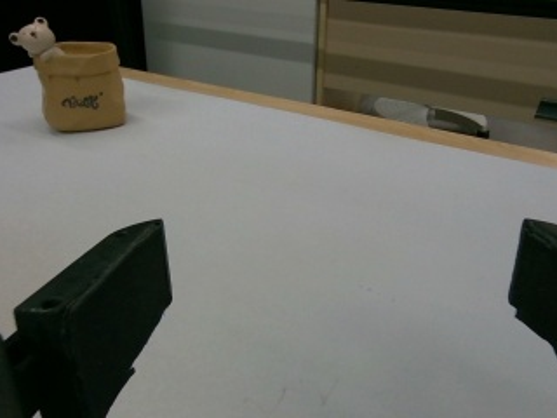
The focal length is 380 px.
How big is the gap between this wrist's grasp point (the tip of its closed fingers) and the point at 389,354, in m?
0.105

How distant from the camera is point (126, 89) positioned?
534mm

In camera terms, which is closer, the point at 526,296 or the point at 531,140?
the point at 526,296

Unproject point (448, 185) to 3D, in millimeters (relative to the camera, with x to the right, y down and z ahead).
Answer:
(148, -20, 319)

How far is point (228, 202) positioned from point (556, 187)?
285 mm

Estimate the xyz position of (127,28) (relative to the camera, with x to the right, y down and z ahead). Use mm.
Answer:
(-589, -710, 1526)

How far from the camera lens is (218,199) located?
0.992 feet

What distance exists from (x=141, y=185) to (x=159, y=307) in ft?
0.828

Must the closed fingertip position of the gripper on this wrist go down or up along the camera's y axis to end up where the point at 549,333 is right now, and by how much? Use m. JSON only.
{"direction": "down", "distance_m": 0.020}

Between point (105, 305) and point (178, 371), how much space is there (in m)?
0.127

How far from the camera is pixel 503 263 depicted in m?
0.237

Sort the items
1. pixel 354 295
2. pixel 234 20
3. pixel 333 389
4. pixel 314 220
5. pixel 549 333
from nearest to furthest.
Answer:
pixel 549 333 → pixel 333 389 → pixel 354 295 → pixel 314 220 → pixel 234 20

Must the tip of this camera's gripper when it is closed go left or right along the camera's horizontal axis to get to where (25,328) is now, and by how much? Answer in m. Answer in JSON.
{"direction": "left", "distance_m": 0.056}

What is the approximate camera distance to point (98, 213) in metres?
0.288

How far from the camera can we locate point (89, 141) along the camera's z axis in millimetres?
392

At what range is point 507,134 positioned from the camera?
171.0cm

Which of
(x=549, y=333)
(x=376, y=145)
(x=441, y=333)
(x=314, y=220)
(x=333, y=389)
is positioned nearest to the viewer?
(x=549, y=333)

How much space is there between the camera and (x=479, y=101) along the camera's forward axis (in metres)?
1.270

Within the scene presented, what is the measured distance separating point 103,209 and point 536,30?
4.321 feet

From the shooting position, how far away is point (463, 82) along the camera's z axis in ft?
4.144

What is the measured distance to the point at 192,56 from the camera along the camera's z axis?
1.704 metres

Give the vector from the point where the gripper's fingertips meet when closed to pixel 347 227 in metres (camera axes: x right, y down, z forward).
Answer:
(0.033, 0.007, 0.159)

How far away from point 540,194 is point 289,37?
1340mm

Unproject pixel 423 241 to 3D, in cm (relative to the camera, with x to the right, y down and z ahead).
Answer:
(10.2, 2.3, 25.7)

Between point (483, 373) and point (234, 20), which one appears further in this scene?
point (234, 20)

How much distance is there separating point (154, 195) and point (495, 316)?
253 mm

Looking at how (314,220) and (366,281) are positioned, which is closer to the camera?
(366,281)
